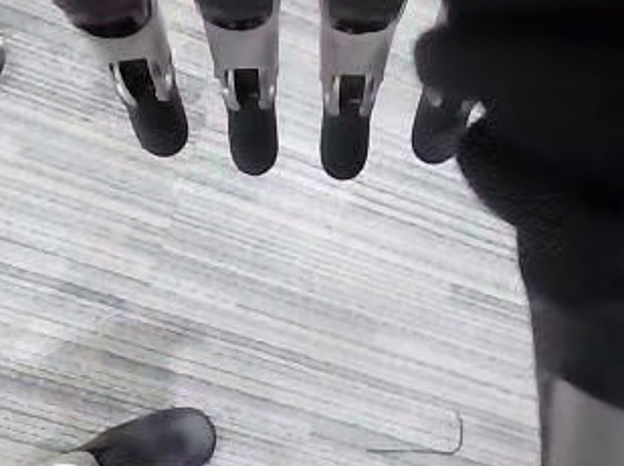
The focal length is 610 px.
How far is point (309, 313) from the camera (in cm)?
64.6
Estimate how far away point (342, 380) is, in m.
0.635
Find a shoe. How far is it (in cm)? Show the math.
Position in the image: (174, 440)
Edge pixels: (91, 440), (215, 440)
Size in pixels = 215 - 91 = 124 px
Actual size ~ 11.0 cm
Depth = focal length * actual size / size in pixels = 610 * 11.0 / 124 = 54.1 cm
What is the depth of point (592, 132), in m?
0.057
